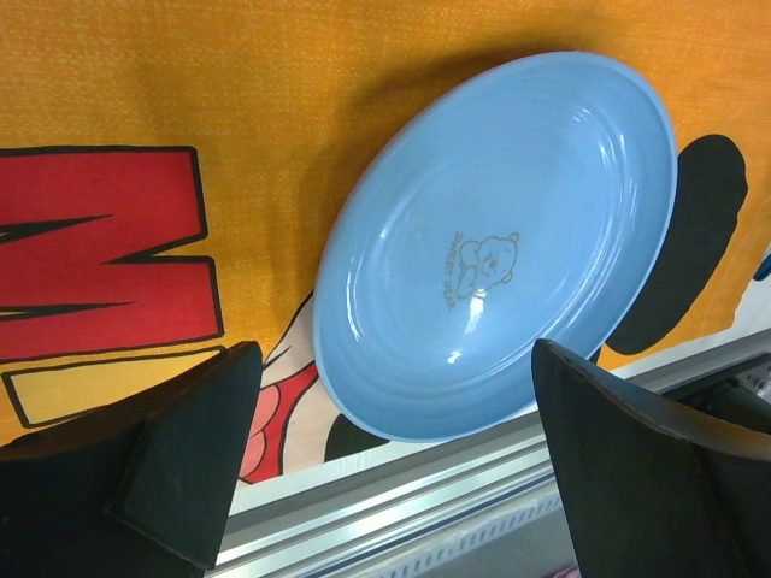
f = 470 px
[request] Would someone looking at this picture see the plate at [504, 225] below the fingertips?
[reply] No.
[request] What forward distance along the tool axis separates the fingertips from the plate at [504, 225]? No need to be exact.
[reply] 91 mm.
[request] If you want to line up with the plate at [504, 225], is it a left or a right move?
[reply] Right.
